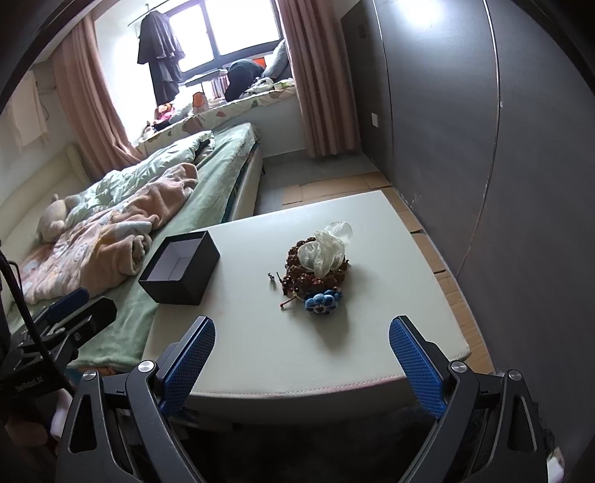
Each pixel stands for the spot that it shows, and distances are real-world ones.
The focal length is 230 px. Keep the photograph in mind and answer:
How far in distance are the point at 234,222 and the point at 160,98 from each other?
218.4 centimetres

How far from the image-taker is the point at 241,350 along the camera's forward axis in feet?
0.85

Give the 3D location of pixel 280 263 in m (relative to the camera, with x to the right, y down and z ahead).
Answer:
(-0.032, 0.013, 0.358)

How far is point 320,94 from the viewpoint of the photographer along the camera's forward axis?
132.6cm

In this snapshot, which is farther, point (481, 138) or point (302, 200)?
point (302, 200)

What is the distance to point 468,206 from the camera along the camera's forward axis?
57.3cm

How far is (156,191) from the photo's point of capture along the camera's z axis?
0.57m

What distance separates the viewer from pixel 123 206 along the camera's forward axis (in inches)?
21.36

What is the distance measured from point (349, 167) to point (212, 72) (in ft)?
4.52

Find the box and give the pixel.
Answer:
(180, 267)

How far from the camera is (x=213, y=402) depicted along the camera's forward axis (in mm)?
236

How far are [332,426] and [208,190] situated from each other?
0.79m

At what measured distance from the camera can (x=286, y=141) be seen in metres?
1.72

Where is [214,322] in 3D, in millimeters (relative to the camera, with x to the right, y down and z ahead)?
(-121, 94, 298)

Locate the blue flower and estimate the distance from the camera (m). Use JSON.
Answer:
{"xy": [321, 302], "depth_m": 0.257}

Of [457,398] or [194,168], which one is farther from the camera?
[194,168]

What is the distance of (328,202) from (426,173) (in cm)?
63.0

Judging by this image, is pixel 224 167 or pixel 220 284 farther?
pixel 224 167

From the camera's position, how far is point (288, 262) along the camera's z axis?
11.88 inches
